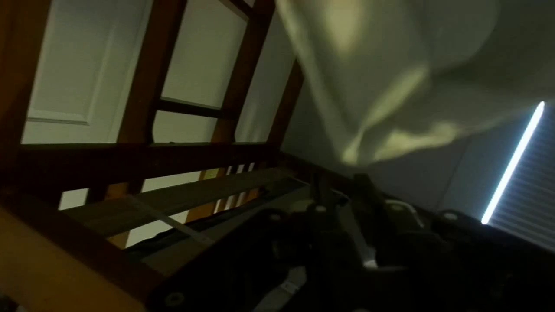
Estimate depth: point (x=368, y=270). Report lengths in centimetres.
8.7 cm.

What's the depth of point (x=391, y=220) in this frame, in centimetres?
11.6 cm.

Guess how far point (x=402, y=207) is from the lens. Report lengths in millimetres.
129 mm.

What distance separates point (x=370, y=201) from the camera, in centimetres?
13.6 cm.

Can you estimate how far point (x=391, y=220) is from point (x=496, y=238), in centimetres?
3.4 cm.

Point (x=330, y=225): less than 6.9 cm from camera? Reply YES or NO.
NO.

